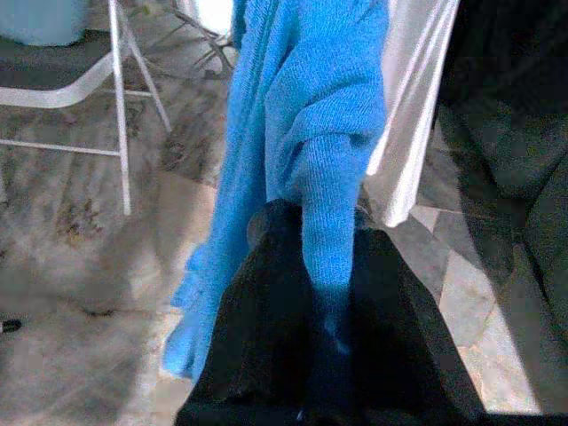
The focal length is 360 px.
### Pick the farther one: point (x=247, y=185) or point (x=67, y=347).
Point (x=67, y=347).

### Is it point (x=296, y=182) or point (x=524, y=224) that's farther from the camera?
Point (x=524, y=224).

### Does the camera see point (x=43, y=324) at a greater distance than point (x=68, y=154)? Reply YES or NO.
NO.

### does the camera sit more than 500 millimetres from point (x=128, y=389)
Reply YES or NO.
YES.

